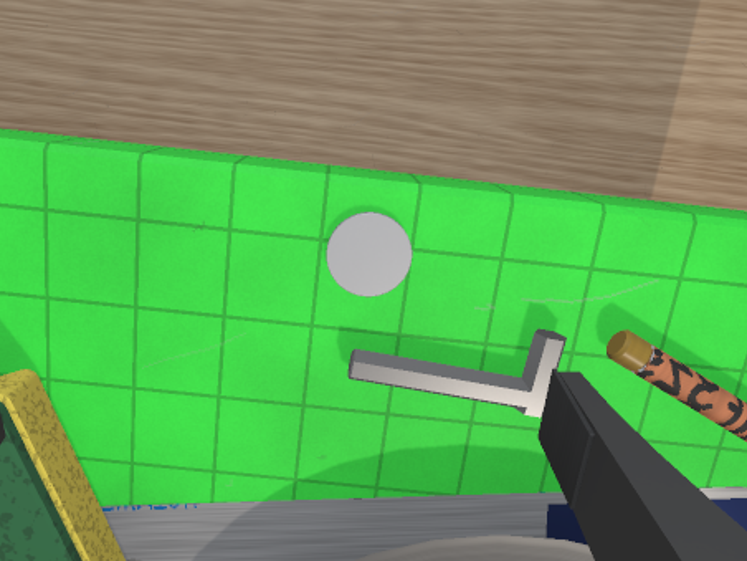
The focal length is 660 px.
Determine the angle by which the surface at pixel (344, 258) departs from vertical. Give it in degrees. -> about 90 degrees
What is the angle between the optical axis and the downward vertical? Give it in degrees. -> about 15 degrees
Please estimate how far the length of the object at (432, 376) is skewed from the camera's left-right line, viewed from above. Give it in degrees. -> about 11 degrees
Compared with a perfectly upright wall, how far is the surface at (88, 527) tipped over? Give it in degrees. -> about 0 degrees
